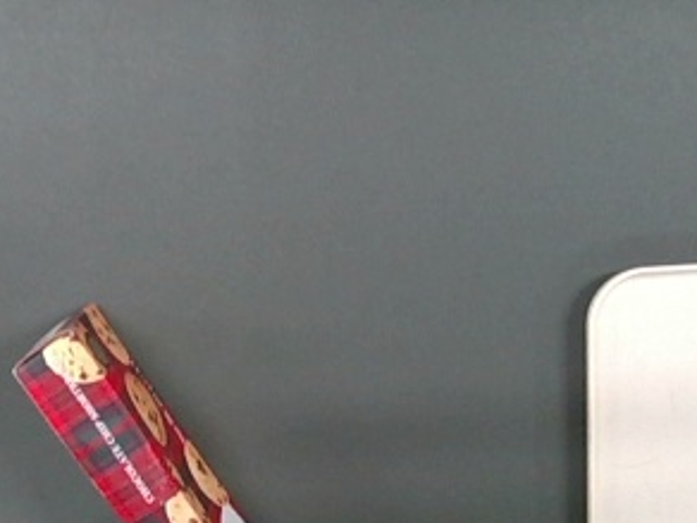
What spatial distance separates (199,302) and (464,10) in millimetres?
236

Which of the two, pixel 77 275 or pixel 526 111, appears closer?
pixel 77 275

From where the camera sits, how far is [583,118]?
0.595 m

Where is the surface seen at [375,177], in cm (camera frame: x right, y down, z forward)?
(1.4, -5.0, 57.7)

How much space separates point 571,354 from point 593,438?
0.055 meters

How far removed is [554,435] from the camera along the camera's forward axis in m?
0.609

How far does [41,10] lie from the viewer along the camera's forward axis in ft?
1.755

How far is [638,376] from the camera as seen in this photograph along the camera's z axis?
61.3 cm

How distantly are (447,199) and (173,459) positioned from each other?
0.752 feet

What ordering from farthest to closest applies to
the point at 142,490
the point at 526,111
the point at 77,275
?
the point at 526,111, the point at 77,275, the point at 142,490

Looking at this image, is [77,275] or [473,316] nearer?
[77,275]

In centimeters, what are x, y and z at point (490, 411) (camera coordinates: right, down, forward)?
(8.7, 9.5, 60.1)

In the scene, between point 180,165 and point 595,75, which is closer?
point 180,165

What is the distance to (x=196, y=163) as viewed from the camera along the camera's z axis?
0.558 meters

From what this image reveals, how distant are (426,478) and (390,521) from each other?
3.6 cm

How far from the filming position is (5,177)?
539 millimetres

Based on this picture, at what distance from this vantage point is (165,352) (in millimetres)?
563

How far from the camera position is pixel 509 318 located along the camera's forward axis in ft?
1.961

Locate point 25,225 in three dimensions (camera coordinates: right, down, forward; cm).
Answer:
(-19.7, -2.2, 54.3)

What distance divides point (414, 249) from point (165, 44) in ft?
0.641

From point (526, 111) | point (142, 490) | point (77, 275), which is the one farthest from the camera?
point (526, 111)

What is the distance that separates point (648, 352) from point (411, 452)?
159mm

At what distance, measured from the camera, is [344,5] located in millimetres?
565
